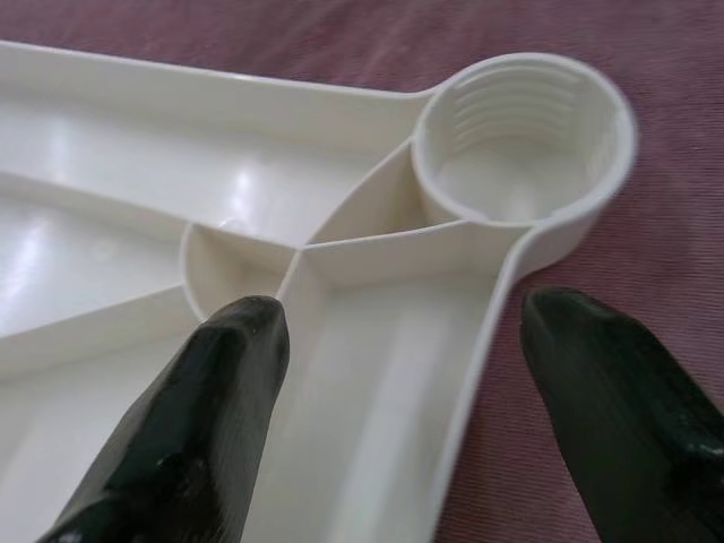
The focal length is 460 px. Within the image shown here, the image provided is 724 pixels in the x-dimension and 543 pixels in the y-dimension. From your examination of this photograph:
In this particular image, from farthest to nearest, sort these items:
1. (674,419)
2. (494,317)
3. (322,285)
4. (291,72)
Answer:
1. (291,72)
2. (322,285)
3. (494,317)
4. (674,419)

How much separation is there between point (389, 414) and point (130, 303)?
8.9 cm

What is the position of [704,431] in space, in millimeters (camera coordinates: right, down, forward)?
(42, 20, 57)

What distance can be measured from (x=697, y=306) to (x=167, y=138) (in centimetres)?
20.9

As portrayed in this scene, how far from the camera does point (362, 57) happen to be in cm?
20.0

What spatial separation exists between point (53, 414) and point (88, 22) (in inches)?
9.07

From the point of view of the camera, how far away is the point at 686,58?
158mm

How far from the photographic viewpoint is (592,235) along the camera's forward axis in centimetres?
14.4

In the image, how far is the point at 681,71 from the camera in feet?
0.514

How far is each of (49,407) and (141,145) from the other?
0.116 m

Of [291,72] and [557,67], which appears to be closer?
[557,67]

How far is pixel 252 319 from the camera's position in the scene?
0.275 ft

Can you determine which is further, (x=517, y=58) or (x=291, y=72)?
(x=291, y=72)

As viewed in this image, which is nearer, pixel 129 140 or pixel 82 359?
pixel 82 359

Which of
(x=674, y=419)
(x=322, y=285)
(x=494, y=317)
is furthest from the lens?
(x=322, y=285)

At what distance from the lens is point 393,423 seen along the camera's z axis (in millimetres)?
134

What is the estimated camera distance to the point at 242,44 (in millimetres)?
225

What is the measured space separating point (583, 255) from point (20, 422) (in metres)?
0.208

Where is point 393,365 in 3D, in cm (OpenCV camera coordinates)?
(0.8, 2.9, 14.1)

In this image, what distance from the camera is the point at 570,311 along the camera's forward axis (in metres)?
0.082

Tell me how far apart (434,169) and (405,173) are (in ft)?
0.033

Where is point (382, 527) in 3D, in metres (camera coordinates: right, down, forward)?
(0.005, 0.069, 0.124)

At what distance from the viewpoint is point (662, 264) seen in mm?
135
